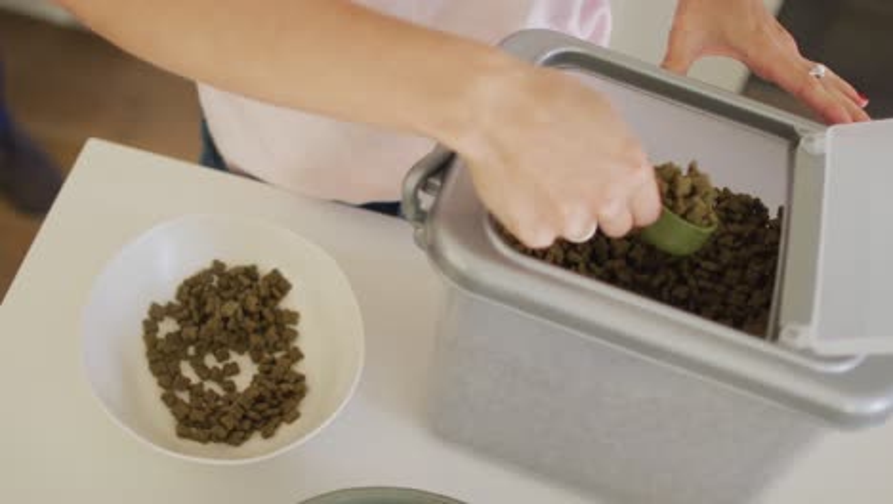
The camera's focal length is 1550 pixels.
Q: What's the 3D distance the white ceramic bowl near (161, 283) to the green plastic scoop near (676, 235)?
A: 37.2 cm.
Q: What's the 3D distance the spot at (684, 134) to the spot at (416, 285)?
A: 23.1 cm.
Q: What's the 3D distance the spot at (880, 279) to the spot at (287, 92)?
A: 34.8 cm.
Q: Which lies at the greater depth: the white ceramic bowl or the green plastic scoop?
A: The white ceramic bowl.
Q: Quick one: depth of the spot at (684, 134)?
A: 99.4 cm.
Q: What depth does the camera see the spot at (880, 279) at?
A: 85.8 cm.
